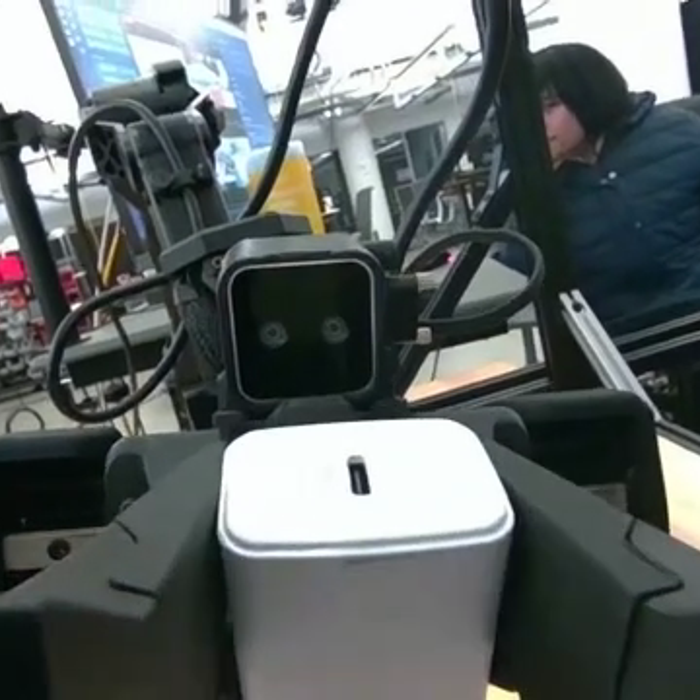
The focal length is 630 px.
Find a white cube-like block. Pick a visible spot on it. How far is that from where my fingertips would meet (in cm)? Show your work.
Where the fingertips would meet: at (359, 465), depth: about 11.0 cm
White cube-like block: at (366, 518), depth: about 7.5 cm
Forward = object depth - fingertip depth = 7.5 - 11.0 = -3.5 cm
Right of the fingertips: about -0.2 cm
Down from the fingertips: about 0.0 cm
Distance = sqrt(forward^2 + right^2 + down^2) = sqrt((-3.5)^2 + (-0.2)^2 + 0.0^2) = 3.5 cm
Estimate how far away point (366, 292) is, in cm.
18.4
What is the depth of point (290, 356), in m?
0.188
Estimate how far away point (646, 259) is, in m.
1.173
